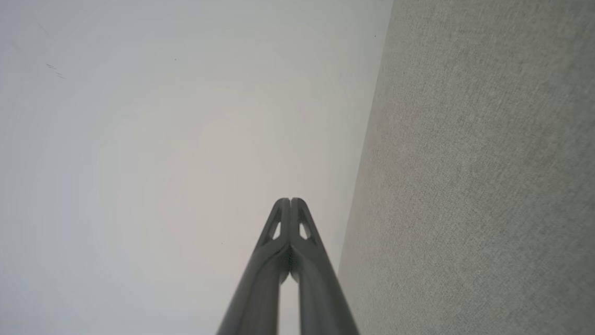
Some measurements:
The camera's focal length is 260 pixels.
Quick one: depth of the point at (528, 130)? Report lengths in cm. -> 13.8 centimeters
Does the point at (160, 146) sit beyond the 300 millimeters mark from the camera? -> Yes
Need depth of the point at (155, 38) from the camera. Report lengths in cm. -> 45.7 centimeters
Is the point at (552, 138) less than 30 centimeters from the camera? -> Yes
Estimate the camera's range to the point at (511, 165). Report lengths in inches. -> 5.8 inches
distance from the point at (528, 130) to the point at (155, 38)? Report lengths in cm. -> 53.7 centimeters
